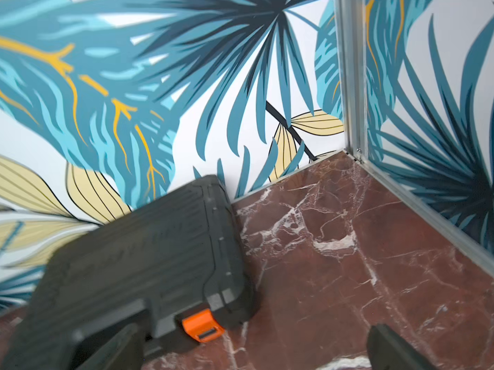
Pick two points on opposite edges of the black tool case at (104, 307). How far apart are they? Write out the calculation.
Physical span ≈ 35.4 cm
Edges: (5, 357), (240, 241)
Span in the image = √((240 − 5)² + (357 − 241)²) = 262 px
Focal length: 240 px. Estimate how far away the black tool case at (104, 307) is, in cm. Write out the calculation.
Depth = focal length × physical span ÷ span in the image = 240 × 35.4 ÷ 262 = 32.4 cm
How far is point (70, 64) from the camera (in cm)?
34.8
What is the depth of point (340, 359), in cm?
26.5
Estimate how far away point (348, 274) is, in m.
0.328
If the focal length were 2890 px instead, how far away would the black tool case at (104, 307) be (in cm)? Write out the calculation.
Depth = focal length × physical span ÷ span in the image = 2890 × 35.4 ÷ 262 = 390.5 cm
